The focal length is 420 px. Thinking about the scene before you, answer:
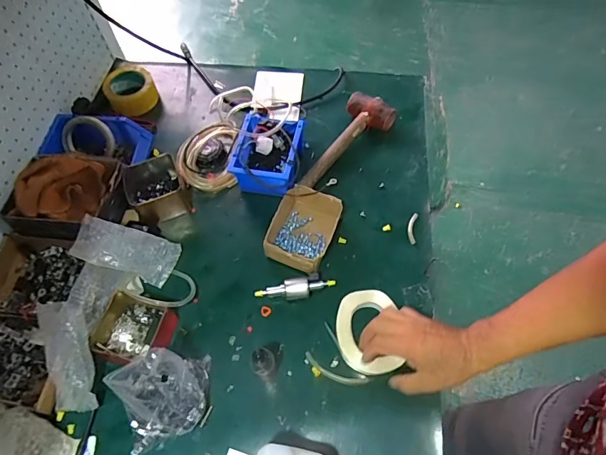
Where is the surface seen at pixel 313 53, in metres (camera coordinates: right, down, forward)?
(0.049, -0.827, 1.984)

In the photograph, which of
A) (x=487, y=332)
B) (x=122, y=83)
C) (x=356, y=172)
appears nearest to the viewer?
(x=487, y=332)

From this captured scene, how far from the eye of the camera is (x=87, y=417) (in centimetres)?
61.8

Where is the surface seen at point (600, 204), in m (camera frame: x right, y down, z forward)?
(1.184, -0.092, 1.657)

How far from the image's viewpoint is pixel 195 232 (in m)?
0.773

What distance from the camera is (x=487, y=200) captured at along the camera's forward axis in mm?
1685

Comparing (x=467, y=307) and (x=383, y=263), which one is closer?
(x=383, y=263)

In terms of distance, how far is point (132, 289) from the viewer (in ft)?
2.351

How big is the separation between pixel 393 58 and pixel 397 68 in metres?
0.061

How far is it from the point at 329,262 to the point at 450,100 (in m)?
1.545

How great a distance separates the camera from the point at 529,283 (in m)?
1.474

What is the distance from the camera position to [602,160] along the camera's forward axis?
5.832ft

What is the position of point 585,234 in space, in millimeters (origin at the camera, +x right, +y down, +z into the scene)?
(1064, 28, 1569)

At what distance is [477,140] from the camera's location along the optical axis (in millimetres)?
1837

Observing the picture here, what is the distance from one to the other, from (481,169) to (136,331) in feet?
5.065

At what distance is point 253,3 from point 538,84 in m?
1.456

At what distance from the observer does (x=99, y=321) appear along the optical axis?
67.5 cm

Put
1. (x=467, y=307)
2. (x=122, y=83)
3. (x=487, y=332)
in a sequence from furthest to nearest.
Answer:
(x=467, y=307)
(x=122, y=83)
(x=487, y=332)

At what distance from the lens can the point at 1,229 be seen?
2.340 ft

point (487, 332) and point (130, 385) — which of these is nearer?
point (487, 332)

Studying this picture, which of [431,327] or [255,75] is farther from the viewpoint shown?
[255,75]

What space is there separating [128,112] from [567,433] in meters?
0.948

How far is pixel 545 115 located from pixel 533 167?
0.367 metres
